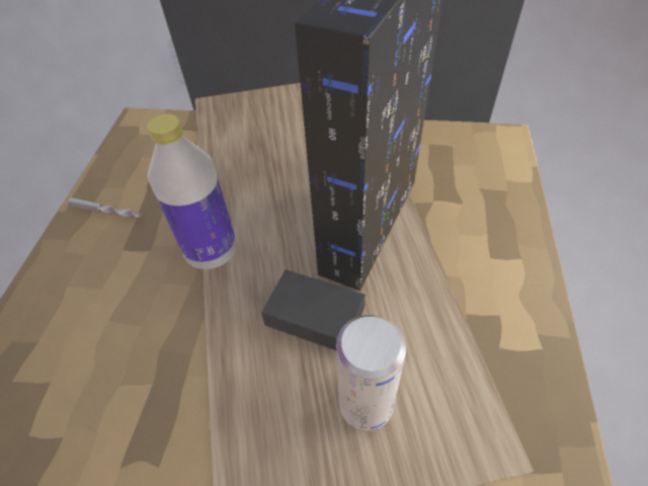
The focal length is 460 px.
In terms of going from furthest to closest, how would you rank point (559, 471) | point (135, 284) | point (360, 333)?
point (135, 284), point (559, 471), point (360, 333)

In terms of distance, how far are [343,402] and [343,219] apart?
170 mm

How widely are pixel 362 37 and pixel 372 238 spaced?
24.0 cm

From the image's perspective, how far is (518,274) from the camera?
0.55 m

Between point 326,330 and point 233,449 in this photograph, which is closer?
point 233,449

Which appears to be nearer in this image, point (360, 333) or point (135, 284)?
point (360, 333)

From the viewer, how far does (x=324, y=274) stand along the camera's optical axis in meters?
0.55

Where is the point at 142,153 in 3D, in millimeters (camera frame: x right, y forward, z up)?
(-280, 713, 138)

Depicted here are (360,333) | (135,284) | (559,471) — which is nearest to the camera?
(360,333)

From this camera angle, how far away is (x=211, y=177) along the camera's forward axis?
1.580 feet

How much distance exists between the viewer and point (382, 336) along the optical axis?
0.35m

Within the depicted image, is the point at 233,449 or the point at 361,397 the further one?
the point at 233,449

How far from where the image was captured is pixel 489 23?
2.830 ft

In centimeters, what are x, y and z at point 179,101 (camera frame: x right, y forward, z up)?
(-70.7, 226.8, 69.2)

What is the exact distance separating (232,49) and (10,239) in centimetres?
132.6

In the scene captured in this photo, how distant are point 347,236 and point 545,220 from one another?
0.954ft

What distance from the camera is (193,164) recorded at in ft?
1.52

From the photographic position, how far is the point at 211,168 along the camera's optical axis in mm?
481

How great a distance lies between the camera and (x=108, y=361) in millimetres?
498

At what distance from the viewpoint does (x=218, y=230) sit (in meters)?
0.53

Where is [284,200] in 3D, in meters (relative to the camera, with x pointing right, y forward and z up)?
(-0.055, 0.634, 0.058)

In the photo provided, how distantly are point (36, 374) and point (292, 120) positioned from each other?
49.1 centimetres

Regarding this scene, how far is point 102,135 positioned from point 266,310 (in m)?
1.98
